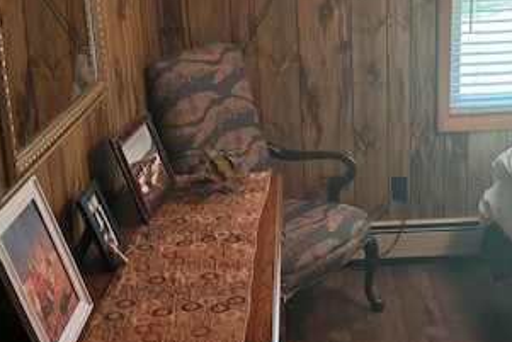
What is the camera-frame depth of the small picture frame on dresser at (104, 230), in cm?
177.4
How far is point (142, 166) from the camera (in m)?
2.177
